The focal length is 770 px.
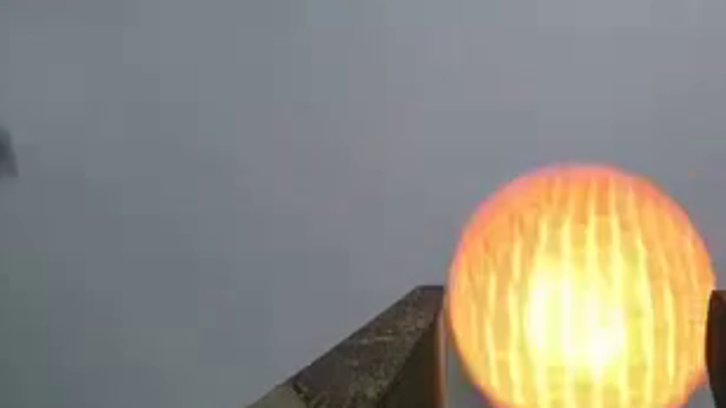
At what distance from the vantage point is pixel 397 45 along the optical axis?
46.2 centimetres

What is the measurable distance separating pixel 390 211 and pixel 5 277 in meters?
0.20

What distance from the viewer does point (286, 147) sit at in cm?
44.3

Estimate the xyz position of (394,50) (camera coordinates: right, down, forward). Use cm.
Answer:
(2.1, -9.3, 46.1)

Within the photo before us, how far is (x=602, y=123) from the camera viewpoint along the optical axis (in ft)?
1.39

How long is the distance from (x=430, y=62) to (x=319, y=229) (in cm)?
12.2

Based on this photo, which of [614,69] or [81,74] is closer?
[614,69]

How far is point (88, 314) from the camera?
421 millimetres

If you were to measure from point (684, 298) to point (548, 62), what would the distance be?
182 millimetres

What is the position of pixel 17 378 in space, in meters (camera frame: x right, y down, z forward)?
(-0.167, 0.086, 0.413)

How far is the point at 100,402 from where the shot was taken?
0.40 meters

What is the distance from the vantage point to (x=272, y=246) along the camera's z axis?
0.42m

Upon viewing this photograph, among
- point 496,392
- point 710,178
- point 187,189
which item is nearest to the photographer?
point 496,392

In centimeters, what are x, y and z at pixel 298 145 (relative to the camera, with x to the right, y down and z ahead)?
(-3.4, -3.4, 44.3)

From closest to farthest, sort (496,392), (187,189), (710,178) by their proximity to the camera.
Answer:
(496,392)
(710,178)
(187,189)

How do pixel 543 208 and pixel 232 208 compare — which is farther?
pixel 232 208

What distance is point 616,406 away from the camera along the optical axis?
1.005ft

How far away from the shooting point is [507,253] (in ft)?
1.12

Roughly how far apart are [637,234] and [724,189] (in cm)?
9.9

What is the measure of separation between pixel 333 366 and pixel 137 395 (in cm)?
34.4

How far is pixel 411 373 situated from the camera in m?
0.08

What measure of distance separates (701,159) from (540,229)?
0.430 feet

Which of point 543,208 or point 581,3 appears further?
point 581,3
